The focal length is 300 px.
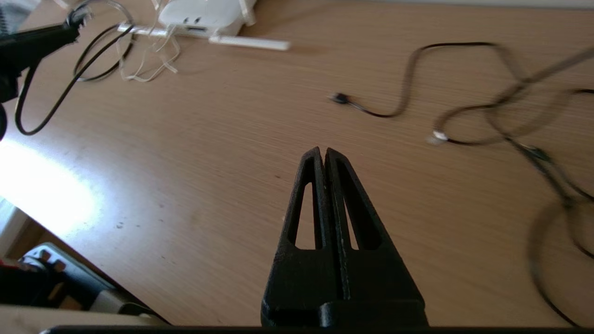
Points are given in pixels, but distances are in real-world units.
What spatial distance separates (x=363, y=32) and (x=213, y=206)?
33.5 centimetres

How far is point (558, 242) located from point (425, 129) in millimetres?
167

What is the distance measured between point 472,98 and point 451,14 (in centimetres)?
13.7

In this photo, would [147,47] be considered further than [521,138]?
Yes

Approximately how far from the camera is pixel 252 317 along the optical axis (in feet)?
1.129

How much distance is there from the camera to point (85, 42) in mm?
715

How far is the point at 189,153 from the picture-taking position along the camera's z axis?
47.0 cm

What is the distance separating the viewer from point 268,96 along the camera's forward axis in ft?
1.506

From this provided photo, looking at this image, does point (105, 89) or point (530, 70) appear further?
point (105, 89)

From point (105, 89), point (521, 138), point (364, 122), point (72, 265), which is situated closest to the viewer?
point (521, 138)

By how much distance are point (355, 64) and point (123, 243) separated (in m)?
0.434

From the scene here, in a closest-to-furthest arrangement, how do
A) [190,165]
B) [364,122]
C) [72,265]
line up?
[364,122], [190,165], [72,265]

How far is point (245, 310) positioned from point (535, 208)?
326 mm

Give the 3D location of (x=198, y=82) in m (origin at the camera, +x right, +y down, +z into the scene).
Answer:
(-0.176, -0.150, 0.524)

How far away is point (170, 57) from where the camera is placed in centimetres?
58.0

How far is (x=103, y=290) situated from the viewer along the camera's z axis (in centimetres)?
47.7

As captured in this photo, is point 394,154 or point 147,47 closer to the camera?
point 394,154

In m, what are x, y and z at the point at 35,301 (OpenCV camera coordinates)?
(-0.437, 0.222, 0.494)

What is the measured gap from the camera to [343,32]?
457 mm

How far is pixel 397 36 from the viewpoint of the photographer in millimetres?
422

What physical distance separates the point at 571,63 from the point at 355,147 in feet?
0.828

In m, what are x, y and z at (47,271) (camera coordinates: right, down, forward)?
(-0.438, 0.180, 0.518)

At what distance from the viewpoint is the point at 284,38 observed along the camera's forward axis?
494 mm
